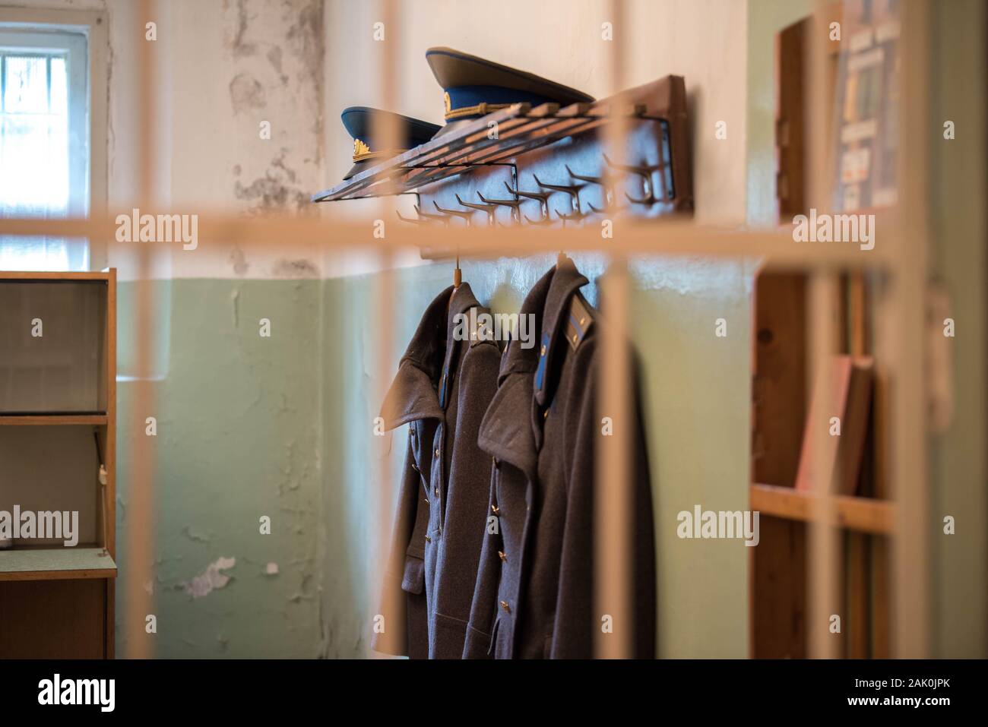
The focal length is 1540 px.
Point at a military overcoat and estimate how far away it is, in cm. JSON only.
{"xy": [552, 493], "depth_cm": 263.3}
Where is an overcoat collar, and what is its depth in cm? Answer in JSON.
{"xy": [527, 375], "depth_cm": 278.9}
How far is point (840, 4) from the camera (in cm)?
214.7
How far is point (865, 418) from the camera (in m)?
2.112
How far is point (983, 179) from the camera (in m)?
2.123
